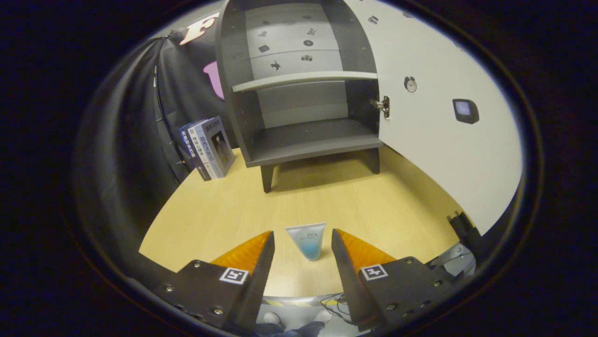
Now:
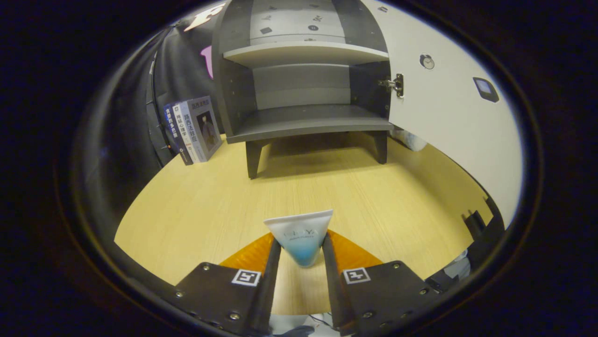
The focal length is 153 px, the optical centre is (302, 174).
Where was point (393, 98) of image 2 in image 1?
[381, 118]
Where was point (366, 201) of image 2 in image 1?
[360, 208]
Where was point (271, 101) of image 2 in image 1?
[276, 121]
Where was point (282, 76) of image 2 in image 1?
[285, 97]
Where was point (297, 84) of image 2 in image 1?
[298, 103]
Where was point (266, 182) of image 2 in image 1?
[278, 195]
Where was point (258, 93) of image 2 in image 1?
[264, 113]
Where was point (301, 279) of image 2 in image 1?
[311, 270]
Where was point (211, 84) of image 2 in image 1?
[219, 103]
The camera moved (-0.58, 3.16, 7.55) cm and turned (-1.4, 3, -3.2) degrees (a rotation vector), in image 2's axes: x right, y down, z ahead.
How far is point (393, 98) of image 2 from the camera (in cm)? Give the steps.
Match in image 1: (381, 118)
Lens distortion: too large to triangulate
Depth: about 24.3 cm
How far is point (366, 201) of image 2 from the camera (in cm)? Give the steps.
Match in image 1: (360, 208)
Lens distortion: too large to triangulate
Depth: about 26.5 cm
